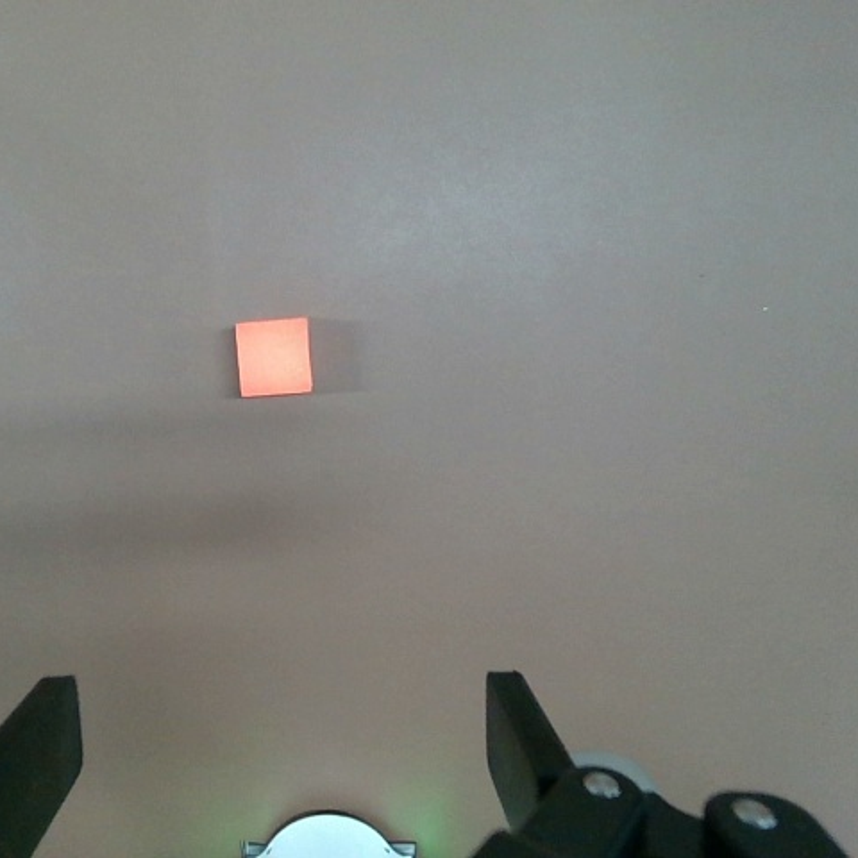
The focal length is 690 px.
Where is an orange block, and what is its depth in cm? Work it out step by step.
Location: (272, 344)
Edge pixels: (271, 321), (277, 394)
Size in the image = √((277 − 271)² + (394 − 321)²) = 73 px
Physical size ≈ 6.2 cm
Depth = focal length × physical size ÷ size in the image = 690 × 6.2 ÷ 73 = 58.6 cm
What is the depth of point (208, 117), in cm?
60.4
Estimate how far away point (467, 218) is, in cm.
61.5
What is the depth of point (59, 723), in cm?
13.9
